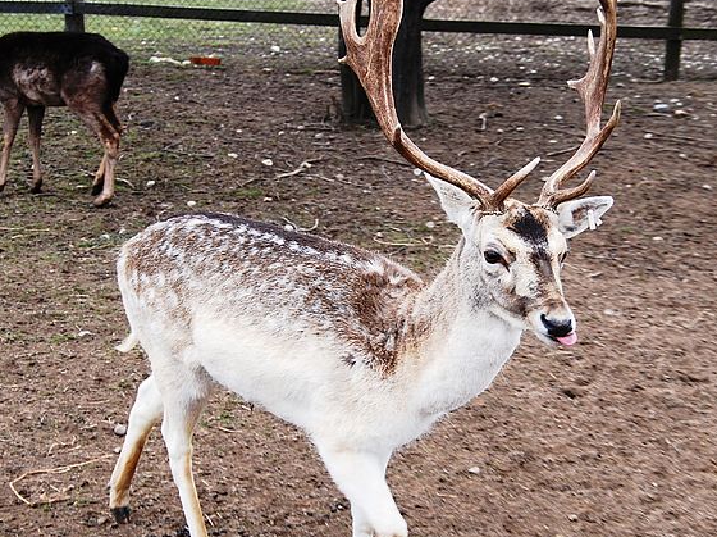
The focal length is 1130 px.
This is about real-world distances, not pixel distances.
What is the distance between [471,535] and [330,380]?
1.13 metres

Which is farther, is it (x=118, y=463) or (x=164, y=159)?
(x=164, y=159)

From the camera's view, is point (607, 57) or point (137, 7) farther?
point (137, 7)

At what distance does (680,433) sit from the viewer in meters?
5.01

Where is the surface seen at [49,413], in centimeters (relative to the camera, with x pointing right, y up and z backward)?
(-140, -66, -517)

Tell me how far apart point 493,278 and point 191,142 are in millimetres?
5892

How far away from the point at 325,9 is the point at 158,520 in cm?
1094

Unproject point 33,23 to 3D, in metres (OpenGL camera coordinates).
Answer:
(-3.75, 2.82, -13.44)

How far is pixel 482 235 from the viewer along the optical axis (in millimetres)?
3493

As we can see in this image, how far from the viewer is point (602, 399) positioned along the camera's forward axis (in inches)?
210

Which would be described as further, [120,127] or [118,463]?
[120,127]

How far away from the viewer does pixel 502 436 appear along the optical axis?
504 centimetres

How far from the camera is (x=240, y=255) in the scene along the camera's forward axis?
393 centimetres

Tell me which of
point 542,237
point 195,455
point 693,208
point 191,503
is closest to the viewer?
point 542,237

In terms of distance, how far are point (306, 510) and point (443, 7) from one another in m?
11.8

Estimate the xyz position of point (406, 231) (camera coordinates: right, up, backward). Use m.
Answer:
(0.31, 0.24, -7.34)

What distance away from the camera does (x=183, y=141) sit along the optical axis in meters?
8.97

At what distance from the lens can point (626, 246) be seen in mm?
7115

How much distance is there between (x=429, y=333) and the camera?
353 centimetres

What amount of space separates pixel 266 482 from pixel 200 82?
258 inches

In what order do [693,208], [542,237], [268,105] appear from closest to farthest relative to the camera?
[542,237] → [693,208] → [268,105]

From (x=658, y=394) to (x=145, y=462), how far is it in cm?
243

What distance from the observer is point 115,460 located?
15.8ft
